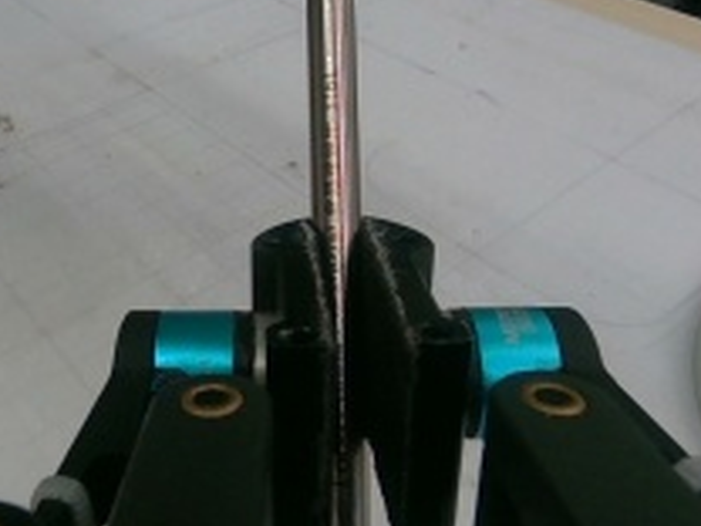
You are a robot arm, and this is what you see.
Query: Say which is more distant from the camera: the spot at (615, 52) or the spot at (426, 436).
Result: From the camera's viewpoint, the farther of the spot at (615, 52) and the spot at (426, 436) is the spot at (615, 52).
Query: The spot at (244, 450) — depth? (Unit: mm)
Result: The image puts the spot at (244, 450) at a depth of 61 millimetres.
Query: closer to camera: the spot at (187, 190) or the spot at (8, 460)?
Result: Of the spot at (187, 190) and the spot at (8, 460), the lower depth value goes to the spot at (8, 460).
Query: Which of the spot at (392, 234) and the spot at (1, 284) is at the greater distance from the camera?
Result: Of the spot at (392, 234) and the spot at (1, 284), the more remote from the camera is the spot at (1, 284).
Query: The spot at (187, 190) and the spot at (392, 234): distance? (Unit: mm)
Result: The distance of the spot at (187, 190) from the spot at (392, 234) is about 248 millimetres.
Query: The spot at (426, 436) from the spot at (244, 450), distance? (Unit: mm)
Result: The spot at (426, 436) and the spot at (244, 450) sit about 22 millimetres from each other.
